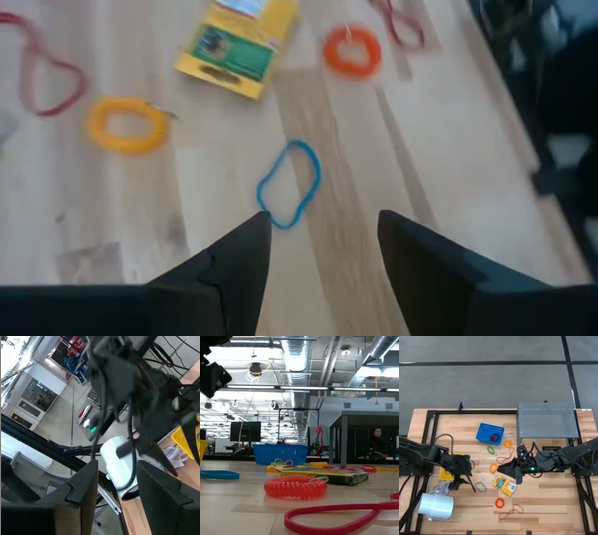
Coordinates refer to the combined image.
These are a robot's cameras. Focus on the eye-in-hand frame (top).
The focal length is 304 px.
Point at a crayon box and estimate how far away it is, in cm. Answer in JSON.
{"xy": [237, 49], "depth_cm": 24.7}
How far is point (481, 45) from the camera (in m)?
0.309
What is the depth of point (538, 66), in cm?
28.5
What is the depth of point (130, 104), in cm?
22.7
